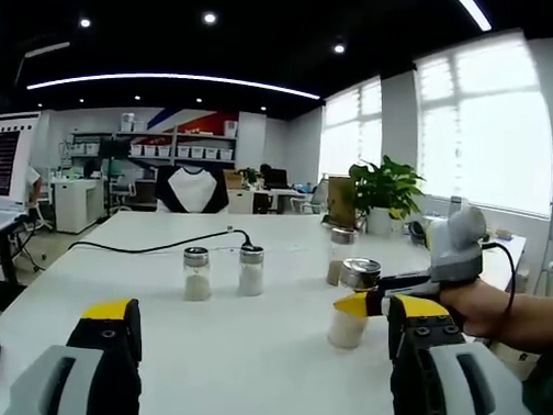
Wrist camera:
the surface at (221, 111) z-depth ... 5.10 m
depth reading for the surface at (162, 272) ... 0.45 m
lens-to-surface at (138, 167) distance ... 4.46 m
